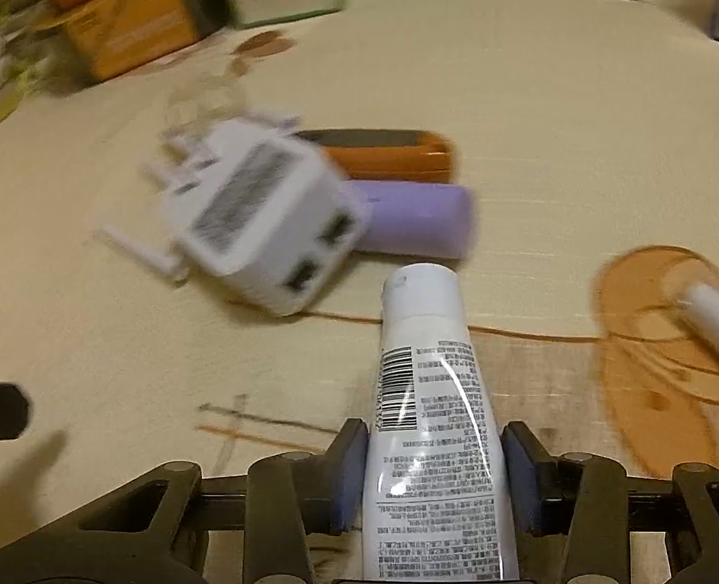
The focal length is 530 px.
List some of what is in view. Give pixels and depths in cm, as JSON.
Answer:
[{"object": "white tube", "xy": [427, 384], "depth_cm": 13.2}]

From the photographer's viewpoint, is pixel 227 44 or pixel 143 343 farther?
pixel 227 44

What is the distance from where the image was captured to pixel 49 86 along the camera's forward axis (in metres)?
0.47

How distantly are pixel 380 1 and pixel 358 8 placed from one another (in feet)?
0.08

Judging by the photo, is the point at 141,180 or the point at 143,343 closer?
the point at 143,343

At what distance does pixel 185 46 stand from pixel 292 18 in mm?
103

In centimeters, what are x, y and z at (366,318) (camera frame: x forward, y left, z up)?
(20.0, -0.3, -1.0)

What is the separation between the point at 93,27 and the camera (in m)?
0.39

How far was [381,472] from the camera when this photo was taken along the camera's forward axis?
0.380 feet

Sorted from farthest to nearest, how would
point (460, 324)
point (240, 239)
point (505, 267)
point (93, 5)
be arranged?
point (93, 5) → point (505, 267) → point (240, 239) → point (460, 324)

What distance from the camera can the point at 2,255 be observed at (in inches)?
11.14

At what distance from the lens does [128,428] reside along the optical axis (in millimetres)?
186

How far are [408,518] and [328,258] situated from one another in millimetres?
111

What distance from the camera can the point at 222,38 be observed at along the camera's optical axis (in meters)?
0.43

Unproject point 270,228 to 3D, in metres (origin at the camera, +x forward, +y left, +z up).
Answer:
(0.178, 0.030, 0.021)

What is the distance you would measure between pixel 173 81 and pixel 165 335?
26.5cm

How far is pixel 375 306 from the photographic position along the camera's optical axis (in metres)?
0.20

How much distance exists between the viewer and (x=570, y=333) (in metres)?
0.18
